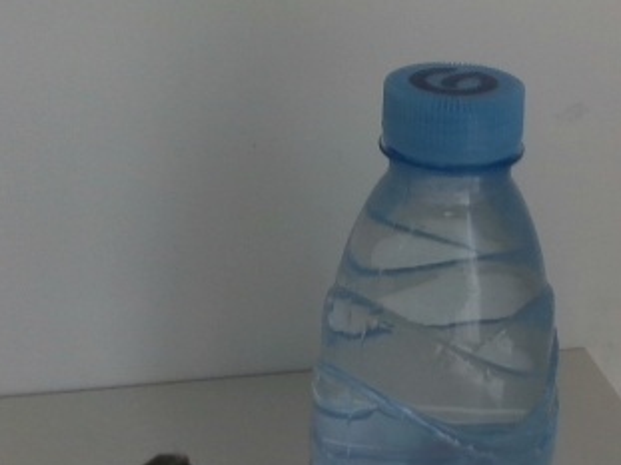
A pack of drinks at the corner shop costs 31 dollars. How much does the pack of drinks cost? 31 dollars
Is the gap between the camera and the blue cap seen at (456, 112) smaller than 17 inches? Yes
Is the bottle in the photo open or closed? Closed
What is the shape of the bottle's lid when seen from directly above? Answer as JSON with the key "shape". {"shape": "circle"}
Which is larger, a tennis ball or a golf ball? A tennis ball
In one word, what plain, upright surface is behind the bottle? Wall
